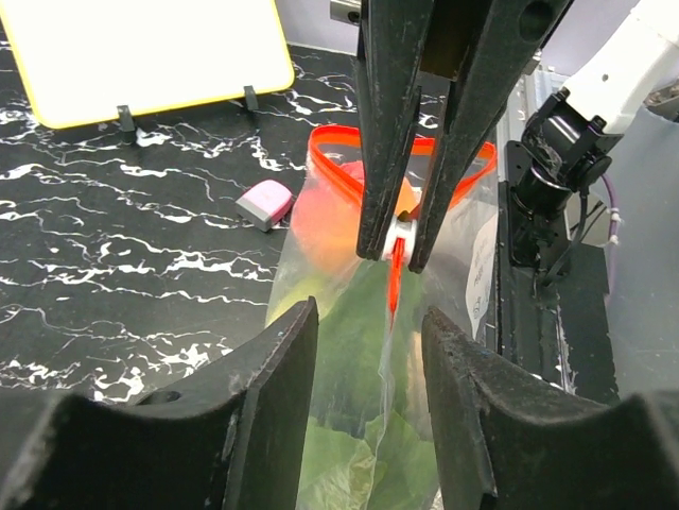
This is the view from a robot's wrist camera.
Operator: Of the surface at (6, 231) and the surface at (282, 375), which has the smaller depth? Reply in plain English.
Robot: Of the surface at (6, 231) and the surface at (282, 375), the camera is closer to the surface at (282, 375).
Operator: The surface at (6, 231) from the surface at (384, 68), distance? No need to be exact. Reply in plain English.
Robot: Measured in 3D, the distance from the surface at (6, 231) to the surface at (384, 68) is 20in.
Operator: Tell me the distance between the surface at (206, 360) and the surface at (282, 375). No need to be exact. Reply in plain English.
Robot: The estimated distance from the surface at (282, 375) to the surface at (206, 360) is 14in.
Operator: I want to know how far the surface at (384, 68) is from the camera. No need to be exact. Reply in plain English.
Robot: From the viewpoint of this photo, the surface at (384, 68) is 5in away.
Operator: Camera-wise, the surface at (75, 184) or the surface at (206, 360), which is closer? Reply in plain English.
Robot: In the comparison between the surface at (75, 184) and the surface at (206, 360), the closer to the camera is the surface at (206, 360).
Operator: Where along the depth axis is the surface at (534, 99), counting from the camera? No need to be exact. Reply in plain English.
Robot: The surface at (534, 99) has a depth from the camera of 26in.
